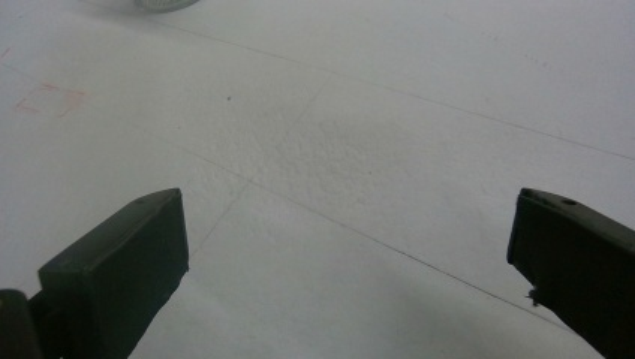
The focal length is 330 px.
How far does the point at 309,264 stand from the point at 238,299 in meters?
0.034

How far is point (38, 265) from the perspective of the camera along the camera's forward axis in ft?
0.521

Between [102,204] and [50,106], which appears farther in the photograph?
[50,106]

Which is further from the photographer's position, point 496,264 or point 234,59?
point 234,59

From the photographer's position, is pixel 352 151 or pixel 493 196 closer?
pixel 493 196

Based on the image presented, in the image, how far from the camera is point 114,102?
0.219 meters

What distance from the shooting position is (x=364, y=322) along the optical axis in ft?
0.433

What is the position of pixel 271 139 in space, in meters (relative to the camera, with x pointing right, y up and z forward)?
(-0.026, 0.023, 0.188)

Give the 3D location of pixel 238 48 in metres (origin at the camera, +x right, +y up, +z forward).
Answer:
(-0.057, 0.096, 0.238)

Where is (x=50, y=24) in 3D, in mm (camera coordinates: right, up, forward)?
(-233, 135, 282)

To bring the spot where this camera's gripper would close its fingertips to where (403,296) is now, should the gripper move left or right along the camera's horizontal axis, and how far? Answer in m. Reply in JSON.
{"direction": "right", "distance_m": 0.027}

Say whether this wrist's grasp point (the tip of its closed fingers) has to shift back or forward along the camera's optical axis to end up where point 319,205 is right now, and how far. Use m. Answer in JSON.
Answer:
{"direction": "forward", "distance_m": 0.050}

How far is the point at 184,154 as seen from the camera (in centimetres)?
18.8

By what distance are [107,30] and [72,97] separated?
80 millimetres

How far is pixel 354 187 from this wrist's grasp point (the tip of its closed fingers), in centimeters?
5.4

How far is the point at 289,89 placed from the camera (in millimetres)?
209

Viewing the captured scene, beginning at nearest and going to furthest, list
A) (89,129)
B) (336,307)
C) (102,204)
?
(336,307), (102,204), (89,129)

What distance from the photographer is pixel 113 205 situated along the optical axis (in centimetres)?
17.4

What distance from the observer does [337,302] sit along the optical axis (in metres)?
0.137

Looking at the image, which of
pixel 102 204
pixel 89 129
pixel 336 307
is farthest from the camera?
pixel 89 129

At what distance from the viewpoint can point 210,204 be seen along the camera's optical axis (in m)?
0.169

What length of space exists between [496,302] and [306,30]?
0.211 meters

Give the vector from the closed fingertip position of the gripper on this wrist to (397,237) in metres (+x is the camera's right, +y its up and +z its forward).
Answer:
(0.028, -0.020, 0.037)

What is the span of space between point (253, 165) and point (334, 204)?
0.168 ft

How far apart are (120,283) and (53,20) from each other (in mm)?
339

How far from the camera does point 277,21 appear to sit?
0.251 m

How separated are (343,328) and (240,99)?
0.487 feet
